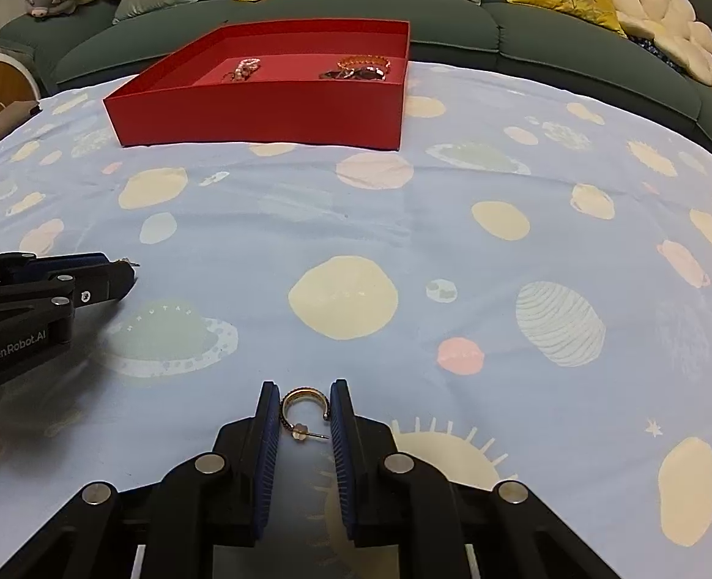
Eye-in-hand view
what is distance of the surface at x=123, y=7 to the camera
=> 94.9 centimetres
Of the surface at x=248, y=131 and the surface at x=463, y=221, which has the smaller depth?
=> The surface at x=463, y=221
Camera-to-surface at x=90, y=103 range?
=> 36.7 centimetres
Q: distance between the surface at x=583, y=366 and the surface at x=90, y=103?
=> 57.8 centimetres
Under 30 centimetres from the camera, the surface at x=167, y=369? Answer yes or no.
=> Yes
Give the 3D distance separating the surface at x=123, y=7 and the surface at x=167, y=369.
=> 161.2 centimetres
Not the pixel distance, the real one: how far is the surface at x=597, y=406 from the surface at x=463, y=221?
=> 11.8 centimetres
How far away does the surface at x=597, y=406 sit from the point where this was shot?
=> 13.0 centimetres
